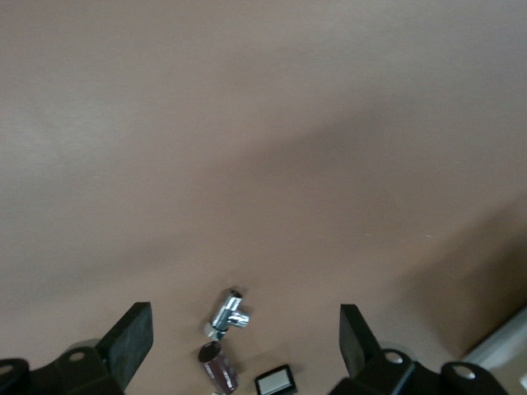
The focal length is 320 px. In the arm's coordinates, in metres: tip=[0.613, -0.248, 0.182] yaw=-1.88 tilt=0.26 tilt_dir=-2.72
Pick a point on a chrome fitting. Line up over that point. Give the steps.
Chrome fitting: at (229, 311)
Going straight down, the gripper lands at: (224, 211)
Gap right in the picture ≈ -0.002 m
Gap up in the picture ≈ -0.115 m
Picture right, in the arm's axes = (cos(yaw), sin(yaw)) = (cos(-1.88), sin(-1.88)) = (-0.304, -0.953)
Picture up, in the arm's axes = (-sin(yaw), cos(yaw)) = (0.953, -0.304)
Move = gap right * picture right + gap up * picture up = -0.002 * (-0.304, -0.953) + (-0.115) * (0.953, -0.304) = (-0.109, 0.037) m
Goal = tip + move = (0.613, -0.248) + (-0.109, 0.037) = (0.504, -0.211) m
Length of the move = sqrt((-0.109)^2 + 0.037^2) = 0.115 m
Lined up before moving (within 0.02 m)? 0.115 >= 0.02, so no
